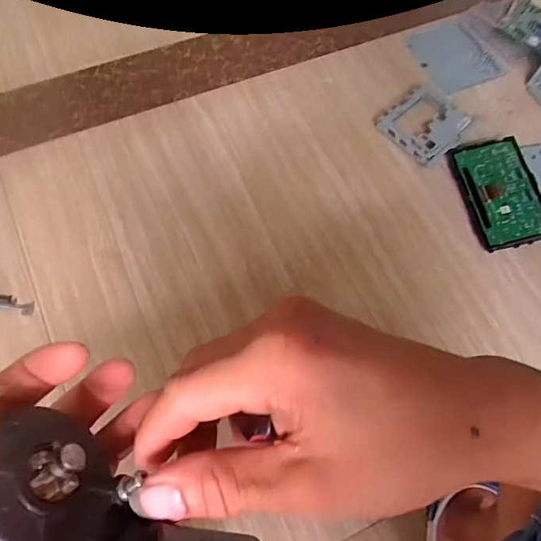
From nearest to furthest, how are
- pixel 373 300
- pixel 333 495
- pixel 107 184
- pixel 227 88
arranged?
pixel 333 495
pixel 373 300
pixel 107 184
pixel 227 88

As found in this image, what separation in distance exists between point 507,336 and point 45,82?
0.95 m

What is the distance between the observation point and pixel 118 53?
0.95 m

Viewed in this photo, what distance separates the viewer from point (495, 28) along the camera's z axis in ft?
3.09

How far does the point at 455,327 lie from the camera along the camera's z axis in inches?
29.15

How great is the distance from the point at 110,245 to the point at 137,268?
0.06 metres

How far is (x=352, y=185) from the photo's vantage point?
84.0 cm

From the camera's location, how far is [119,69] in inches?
36.60

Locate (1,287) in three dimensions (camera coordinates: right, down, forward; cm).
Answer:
(-42.5, 2.6, 75.0)

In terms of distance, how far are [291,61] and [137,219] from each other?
17.41 inches

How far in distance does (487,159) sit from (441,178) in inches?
3.20

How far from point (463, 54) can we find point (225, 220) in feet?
1.91

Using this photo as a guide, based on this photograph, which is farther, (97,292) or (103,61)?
(103,61)

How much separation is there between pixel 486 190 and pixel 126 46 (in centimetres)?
74.3

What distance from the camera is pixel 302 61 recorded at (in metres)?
0.94

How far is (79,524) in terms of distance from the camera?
0.17 metres

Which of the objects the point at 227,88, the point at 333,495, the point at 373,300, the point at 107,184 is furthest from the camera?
the point at 227,88

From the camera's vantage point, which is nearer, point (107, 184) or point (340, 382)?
point (340, 382)

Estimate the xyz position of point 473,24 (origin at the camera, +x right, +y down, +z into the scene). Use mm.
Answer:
(407, -492, 949)

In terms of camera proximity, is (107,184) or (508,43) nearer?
(107,184)

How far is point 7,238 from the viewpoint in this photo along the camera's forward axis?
785 mm

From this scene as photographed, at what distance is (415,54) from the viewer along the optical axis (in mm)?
942

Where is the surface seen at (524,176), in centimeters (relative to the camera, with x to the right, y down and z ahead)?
(42.1, -15.6, 78.3)
